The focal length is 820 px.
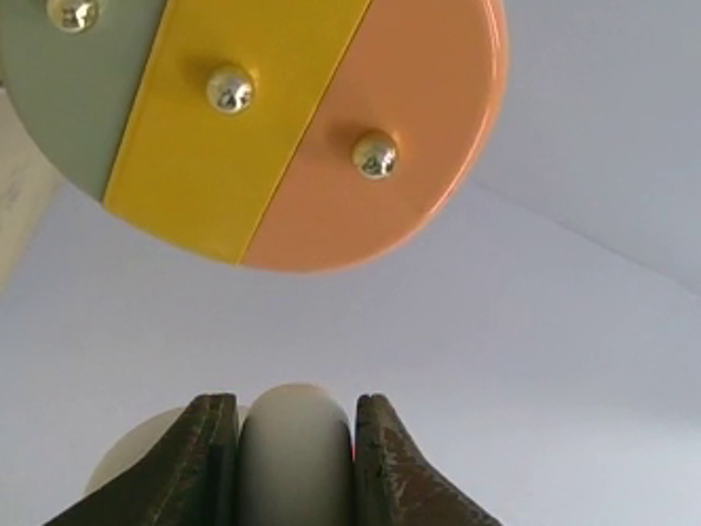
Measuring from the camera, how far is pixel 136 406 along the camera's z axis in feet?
2.52

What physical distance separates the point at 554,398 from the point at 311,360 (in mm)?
280

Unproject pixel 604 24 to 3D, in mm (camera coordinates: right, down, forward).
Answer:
(200, -188, 649)

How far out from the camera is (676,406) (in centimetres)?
95.5

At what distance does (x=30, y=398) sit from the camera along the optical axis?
0.74m

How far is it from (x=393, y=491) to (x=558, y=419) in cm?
85.0

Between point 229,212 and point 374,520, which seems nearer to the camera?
point 374,520

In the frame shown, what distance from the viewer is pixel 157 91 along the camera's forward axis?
38.6 centimetres

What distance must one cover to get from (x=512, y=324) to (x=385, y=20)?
2.001 feet

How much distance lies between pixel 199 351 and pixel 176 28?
1.572 feet

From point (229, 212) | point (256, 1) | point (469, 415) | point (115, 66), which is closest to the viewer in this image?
point (256, 1)

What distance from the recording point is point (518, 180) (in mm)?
914

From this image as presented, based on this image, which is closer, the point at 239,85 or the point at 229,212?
the point at 239,85

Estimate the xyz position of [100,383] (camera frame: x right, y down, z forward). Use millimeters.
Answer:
(-235, 113, 765)

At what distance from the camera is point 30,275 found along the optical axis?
773 millimetres

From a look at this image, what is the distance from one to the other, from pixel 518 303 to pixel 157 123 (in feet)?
1.99

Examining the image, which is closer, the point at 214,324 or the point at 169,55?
the point at 169,55

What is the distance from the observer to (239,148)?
40.0 cm

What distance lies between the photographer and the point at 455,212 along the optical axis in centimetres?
92.7

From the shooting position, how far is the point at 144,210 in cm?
43.5

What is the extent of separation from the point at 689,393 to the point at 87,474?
67.6 cm

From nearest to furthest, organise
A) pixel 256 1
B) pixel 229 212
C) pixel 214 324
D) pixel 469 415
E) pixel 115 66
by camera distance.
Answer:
1. pixel 256 1
2. pixel 115 66
3. pixel 229 212
4. pixel 214 324
5. pixel 469 415

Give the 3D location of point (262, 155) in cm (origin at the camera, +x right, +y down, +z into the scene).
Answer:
(-4.3, -5.2, 40.1)
